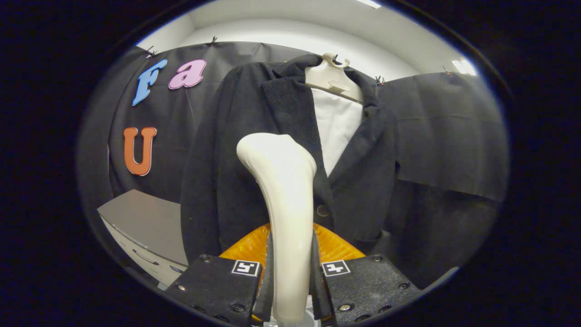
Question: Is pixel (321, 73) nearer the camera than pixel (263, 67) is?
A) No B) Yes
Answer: A) No

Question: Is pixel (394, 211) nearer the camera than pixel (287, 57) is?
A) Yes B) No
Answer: B) No

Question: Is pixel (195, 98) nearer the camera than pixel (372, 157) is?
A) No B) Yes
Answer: A) No

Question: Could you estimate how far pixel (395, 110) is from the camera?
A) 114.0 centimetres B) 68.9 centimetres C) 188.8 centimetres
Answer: B) 68.9 centimetres

